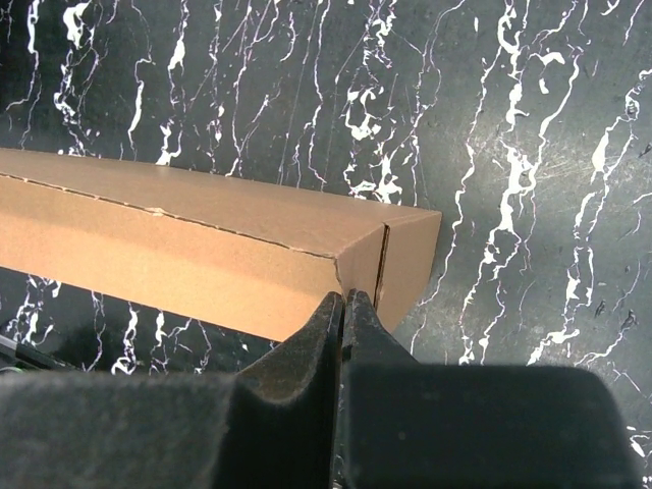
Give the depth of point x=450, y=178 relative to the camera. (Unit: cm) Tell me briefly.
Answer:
In this image, the depth of point x=450, y=178 is roughly 34.2 cm.
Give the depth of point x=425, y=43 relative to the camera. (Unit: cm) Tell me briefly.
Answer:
In this image, the depth of point x=425, y=43 is roughly 33.8 cm.
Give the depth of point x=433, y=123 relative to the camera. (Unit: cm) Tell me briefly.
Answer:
In this image, the depth of point x=433, y=123 is roughly 34.2 cm.
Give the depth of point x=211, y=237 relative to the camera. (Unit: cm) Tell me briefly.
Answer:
In this image, the depth of point x=211, y=237 is roughly 20.1 cm.
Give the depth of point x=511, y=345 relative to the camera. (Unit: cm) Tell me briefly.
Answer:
In this image, the depth of point x=511, y=345 is roughly 33.7 cm.
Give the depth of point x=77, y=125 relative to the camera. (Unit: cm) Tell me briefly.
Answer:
In this image, the depth of point x=77, y=125 is roughly 47.1 cm.
